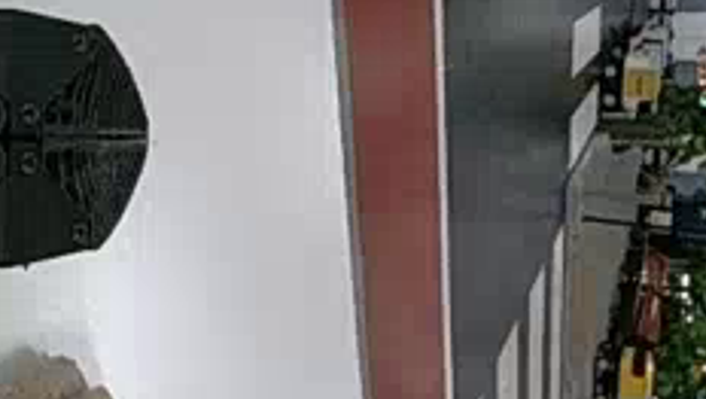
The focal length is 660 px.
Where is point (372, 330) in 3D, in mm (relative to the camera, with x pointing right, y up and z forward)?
(86, -555, 2891)

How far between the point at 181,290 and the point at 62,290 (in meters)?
0.077

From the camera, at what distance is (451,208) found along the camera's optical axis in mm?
3560

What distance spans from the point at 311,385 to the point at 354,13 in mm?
2070

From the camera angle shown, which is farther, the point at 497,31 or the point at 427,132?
the point at 497,31

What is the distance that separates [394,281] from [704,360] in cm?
907.4

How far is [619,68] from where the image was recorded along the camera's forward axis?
8.548 metres

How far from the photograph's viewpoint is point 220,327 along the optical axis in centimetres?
39.9

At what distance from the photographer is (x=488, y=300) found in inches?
169.36

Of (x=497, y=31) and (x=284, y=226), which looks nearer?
(x=284, y=226)

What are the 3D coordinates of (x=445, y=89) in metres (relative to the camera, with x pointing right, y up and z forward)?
(0.466, 0.552, 3.272)

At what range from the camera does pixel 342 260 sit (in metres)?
0.519

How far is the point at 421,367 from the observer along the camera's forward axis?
3.422 metres

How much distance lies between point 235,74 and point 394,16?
242.2cm

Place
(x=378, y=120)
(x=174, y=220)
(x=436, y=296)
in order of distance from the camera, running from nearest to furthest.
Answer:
(x=174, y=220) < (x=378, y=120) < (x=436, y=296)

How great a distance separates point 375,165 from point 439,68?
754 millimetres

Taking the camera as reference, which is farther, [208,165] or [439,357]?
[439,357]

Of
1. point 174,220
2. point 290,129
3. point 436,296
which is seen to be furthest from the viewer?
point 436,296

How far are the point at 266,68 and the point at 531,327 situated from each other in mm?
5433

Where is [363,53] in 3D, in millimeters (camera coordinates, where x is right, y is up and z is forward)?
(41, 564, 2503)

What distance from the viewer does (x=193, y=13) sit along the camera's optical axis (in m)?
0.343

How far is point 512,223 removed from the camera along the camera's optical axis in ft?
15.486

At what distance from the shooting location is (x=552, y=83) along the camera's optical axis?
18.211 feet
